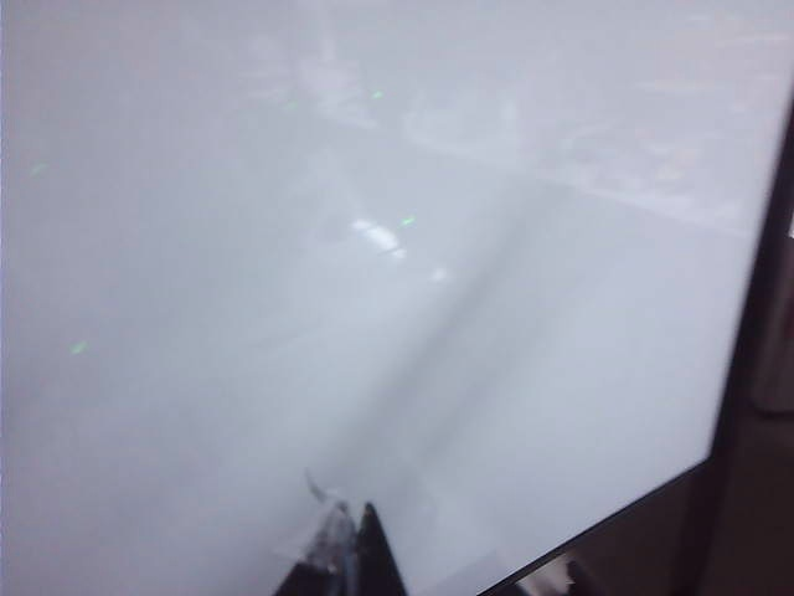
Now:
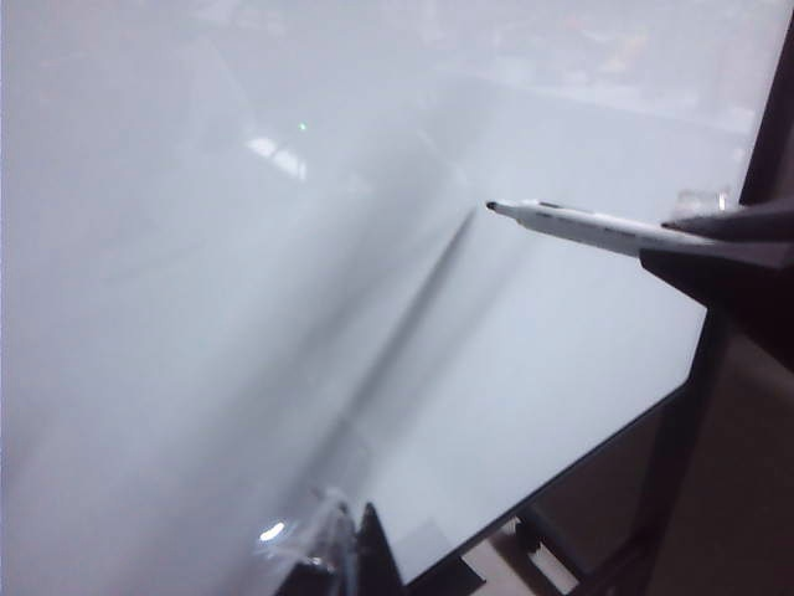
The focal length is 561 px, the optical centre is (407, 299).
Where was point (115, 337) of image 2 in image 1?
[341, 404]
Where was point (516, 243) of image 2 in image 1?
[560, 354]
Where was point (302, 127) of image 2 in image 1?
[440, 299]
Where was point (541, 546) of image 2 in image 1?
out of view
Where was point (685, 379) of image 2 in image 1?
[706, 455]
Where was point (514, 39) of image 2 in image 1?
[558, 243]
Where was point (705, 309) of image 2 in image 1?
[718, 401]
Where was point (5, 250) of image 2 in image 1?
[307, 362]
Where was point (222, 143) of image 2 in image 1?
[403, 310]
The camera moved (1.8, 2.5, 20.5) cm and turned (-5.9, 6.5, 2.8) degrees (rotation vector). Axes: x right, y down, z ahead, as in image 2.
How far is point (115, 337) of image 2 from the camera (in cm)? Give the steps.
Same point in image 1: (341, 404)
Lens distortion: small
Corrected for the turn = (341, 404) rotated by (5.9, -6.5, -2.8) degrees = (281, 351)
Shift in x = 281 − 115 = 166 px
Pixels from centre = 281 − 407 = -126 px
Depth = (focal length × move right − pixels from centre × move ahead) / shift = (561 × 1.8 − (-126) × 20.5) / 166 = (1009.8 − (-2583)) / 166 = 3592.8 / 166 = 21.6 cm
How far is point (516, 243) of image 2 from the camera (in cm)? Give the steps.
Same point in image 1: (560, 354)
Lens distortion: small
Corrected for the turn = (560, 354) rotated by (5.9, -6.5, -2.8) degrees = (494, 290)
Shift in y = 290 − 243 = 47 px
Pixels from centre = 290 − 299 = -9 px
Depth = (focal length × move down − pixels from centre × move ahead) / shift = (561 × 2.5 − (-9) × 20.5) / 47 = (1402.5 − (-184.5)) / 47 = 1587 / 47 = 33.8 cm
